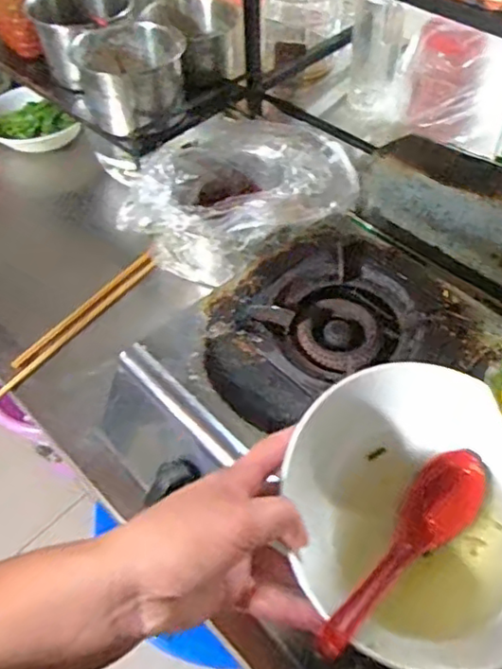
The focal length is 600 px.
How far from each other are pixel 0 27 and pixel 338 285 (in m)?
0.634

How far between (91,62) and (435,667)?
72.6cm

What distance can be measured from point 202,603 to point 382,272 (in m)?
0.405

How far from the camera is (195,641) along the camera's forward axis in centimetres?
81.4

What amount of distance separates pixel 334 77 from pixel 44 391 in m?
0.775

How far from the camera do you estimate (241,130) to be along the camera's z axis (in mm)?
796

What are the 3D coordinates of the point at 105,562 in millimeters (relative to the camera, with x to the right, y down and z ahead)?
(-68, 106, 322)

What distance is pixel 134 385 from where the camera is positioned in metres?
0.591

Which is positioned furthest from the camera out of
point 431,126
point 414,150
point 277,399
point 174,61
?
point 431,126

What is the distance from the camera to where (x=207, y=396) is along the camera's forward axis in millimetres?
566

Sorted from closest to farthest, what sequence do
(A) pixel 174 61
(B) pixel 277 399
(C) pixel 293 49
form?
(B) pixel 277 399, (A) pixel 174 61, (C) pixel 293 49

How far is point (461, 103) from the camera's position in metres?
0.848

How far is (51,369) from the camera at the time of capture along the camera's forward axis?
73.1cm

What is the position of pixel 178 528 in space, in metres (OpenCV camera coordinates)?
(-0.035, 0.095, 0.330)

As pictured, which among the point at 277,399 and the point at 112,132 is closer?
the point at 277,399

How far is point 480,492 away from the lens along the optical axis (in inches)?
16.04

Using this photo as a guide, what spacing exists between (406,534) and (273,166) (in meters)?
0.524

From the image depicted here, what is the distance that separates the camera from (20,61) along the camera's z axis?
35.97 inches

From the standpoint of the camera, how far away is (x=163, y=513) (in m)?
0.339

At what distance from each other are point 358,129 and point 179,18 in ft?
1.169

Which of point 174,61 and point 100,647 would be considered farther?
point 174,61

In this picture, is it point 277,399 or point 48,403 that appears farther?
point 48,403

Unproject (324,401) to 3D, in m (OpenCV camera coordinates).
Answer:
(0.048, 0.041, 0.397)
